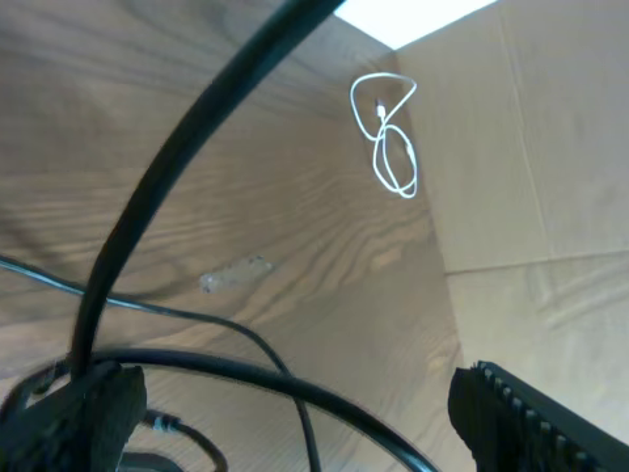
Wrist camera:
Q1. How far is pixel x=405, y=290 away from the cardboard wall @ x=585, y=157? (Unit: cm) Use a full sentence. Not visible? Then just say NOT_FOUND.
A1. The distance separating pixel x=405, y=290 and the cardboard wall @ x=585, y=157 is roughly 32.7 centimeters.

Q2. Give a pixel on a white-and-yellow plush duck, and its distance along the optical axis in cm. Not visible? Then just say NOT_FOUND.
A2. NOT_FOUND

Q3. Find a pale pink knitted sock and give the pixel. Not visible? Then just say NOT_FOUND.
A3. NOT_FOUND

